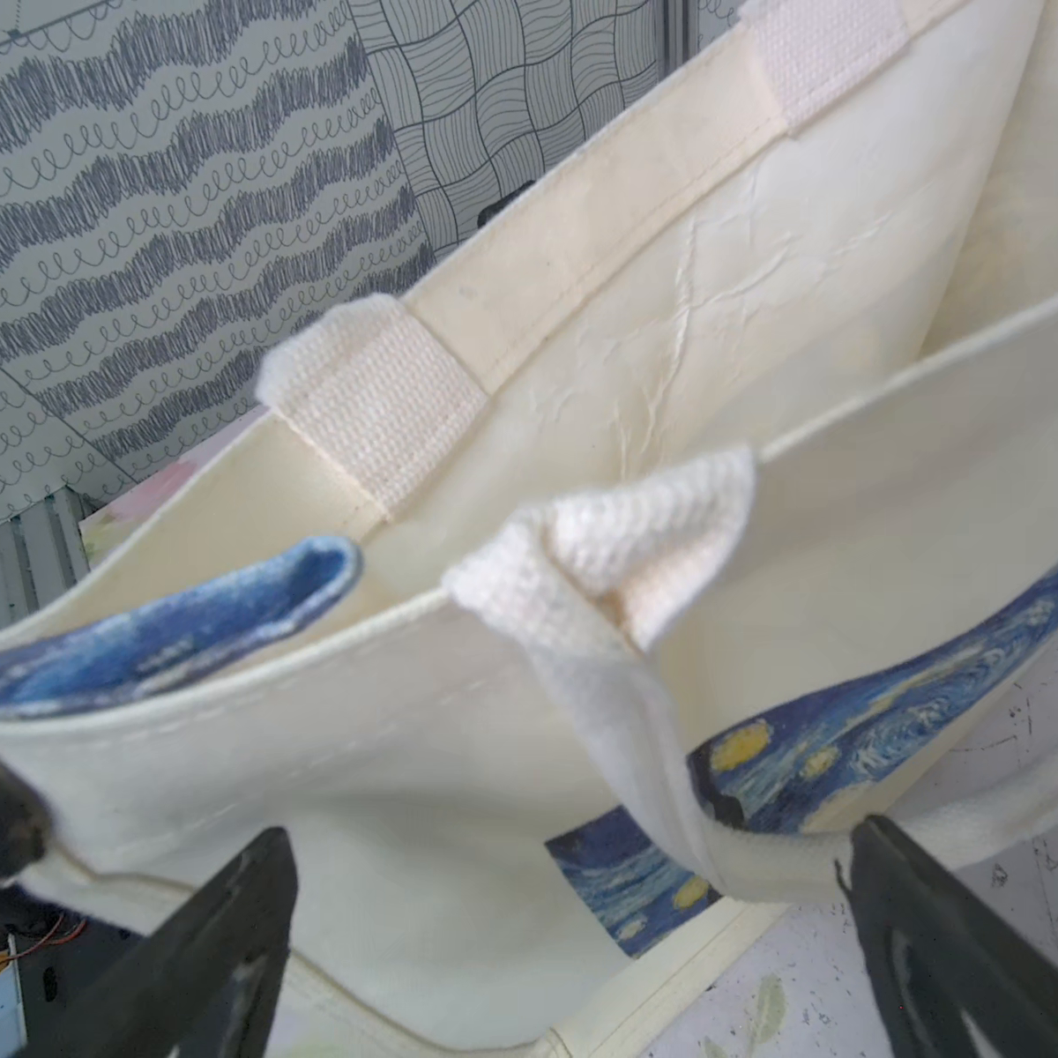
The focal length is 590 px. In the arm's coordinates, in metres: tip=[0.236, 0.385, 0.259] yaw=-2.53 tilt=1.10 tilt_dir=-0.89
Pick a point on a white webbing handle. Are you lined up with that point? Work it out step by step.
White webbing handle: pixel (642, 512)
Going straight down, the gripper lands at: (633, 941)
Error right in the image ≈ 0.015 m
Error up in the image ≈ 0.025 m
Image right, in the arm's axes = (cos(yaw), sin(yaw)) = (cos(-2.53), sin(-2.53)) = (-0.819, -0.574)
Image up, in the arm's axes = (-sin(yaw), cos(yaw)) = (0.574, -0.819)
Move = error right × image right + error up × image up = 0.015 × (-0.819, -0.574) + 0.025 × (0.574, -0.819) = (0.002, -0.029) m
Target = tip + move = (0.236, 0.385) + (0.002, -0.029) = (0.238, 0.356) m
Distance to move = √(0.002² + (-0.029)²) = 0.029 m
Lined up (within 0.02 m)? 0.029 ≥ 0.02, so no
